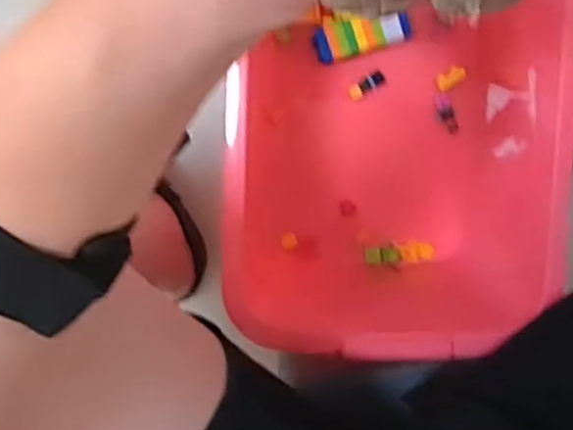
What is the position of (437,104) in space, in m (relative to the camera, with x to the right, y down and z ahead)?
(0.161, -0.118, 0.732)

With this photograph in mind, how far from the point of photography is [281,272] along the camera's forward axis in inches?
29.15

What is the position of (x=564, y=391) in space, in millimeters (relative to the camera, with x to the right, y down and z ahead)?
(177, 113, 438)

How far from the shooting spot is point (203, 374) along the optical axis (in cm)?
38.8

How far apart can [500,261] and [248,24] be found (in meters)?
0.58

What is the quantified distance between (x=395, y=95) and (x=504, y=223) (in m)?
0.18

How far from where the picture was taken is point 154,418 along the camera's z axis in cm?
35.4

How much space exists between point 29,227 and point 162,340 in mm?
194

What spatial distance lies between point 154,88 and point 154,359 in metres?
0.22

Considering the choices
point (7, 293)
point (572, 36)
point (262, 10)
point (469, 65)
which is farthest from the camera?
point (469, 65)

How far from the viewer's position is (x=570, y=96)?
0.54 meters

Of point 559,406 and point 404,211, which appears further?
point 404,211

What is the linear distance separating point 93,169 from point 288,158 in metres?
0.55

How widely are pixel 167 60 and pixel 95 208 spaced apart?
0.05 metres

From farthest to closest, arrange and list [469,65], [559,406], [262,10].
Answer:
[469,65], [559,406], [262,10]

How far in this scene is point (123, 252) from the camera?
23.3 centimetres

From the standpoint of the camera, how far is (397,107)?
0.73 meters

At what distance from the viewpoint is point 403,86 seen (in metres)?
0.73

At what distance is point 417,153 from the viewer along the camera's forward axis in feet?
2.44

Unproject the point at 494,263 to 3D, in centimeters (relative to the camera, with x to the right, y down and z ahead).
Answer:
(21.2, 5.0, 70.2)

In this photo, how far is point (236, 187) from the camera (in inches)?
21.45

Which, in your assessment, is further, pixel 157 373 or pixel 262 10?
pixel 157 373
